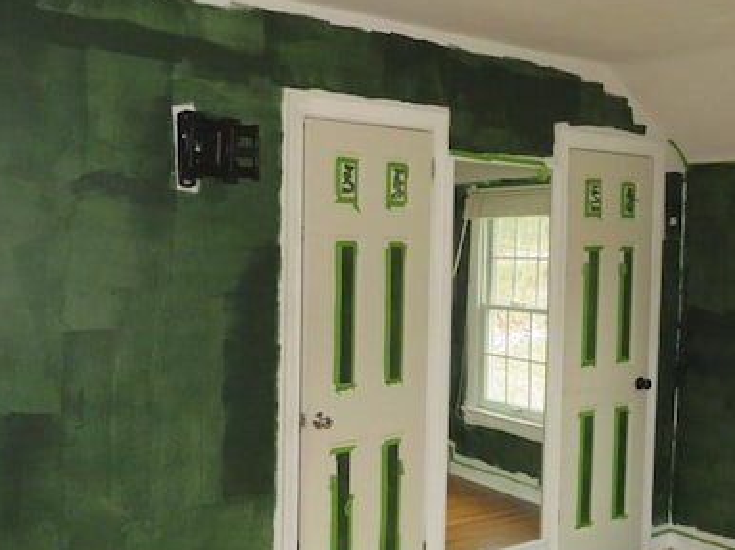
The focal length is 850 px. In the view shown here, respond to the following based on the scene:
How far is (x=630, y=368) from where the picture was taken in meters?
4.36

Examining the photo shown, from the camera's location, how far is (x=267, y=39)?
3103 mm

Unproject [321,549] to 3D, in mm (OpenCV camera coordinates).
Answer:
(-180, 1071, 3277)

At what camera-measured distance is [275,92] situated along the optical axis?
10.2 feet

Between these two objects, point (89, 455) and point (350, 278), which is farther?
point (350, 278)

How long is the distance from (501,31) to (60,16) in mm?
1765

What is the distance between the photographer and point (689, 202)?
4565 mm

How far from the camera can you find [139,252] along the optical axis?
112 inches

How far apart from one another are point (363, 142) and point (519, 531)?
6.61 feet

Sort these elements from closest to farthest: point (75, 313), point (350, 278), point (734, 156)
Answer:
point (75, 313) → point (350, 278) → point (734, 156)

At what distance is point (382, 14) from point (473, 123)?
67 cm

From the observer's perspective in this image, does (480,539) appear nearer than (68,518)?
No

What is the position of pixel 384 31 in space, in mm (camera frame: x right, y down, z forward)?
(68, -971, 3407)

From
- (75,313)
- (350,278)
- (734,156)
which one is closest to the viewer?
(75,313)

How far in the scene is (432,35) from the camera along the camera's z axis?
3554 millimetres

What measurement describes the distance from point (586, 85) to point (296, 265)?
72.5 inches

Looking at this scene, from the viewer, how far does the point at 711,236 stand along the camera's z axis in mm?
4452

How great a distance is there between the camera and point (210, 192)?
9.78ft

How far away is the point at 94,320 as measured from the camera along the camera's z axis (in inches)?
110

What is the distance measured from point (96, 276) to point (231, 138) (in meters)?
0.65

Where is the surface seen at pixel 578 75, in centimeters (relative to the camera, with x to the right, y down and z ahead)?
(100, -95, 408)

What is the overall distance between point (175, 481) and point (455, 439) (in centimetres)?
139
